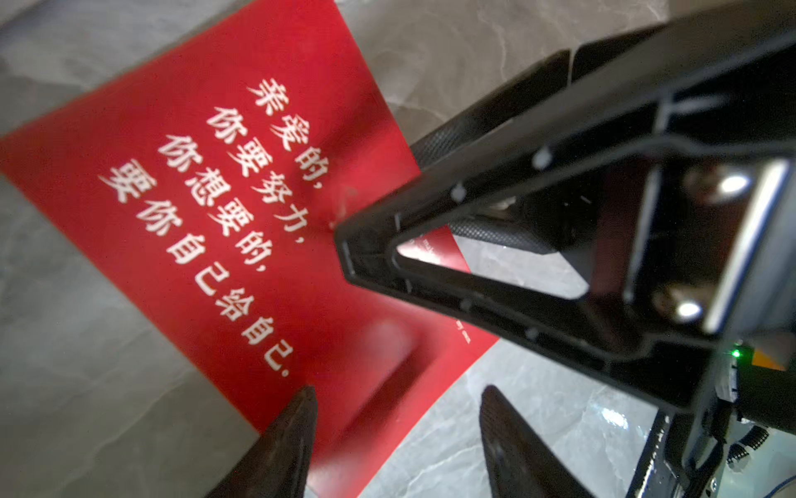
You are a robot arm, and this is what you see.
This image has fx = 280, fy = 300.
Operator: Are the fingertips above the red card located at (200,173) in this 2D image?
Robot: No.
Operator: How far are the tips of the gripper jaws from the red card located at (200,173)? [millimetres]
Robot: It's 92 mm.
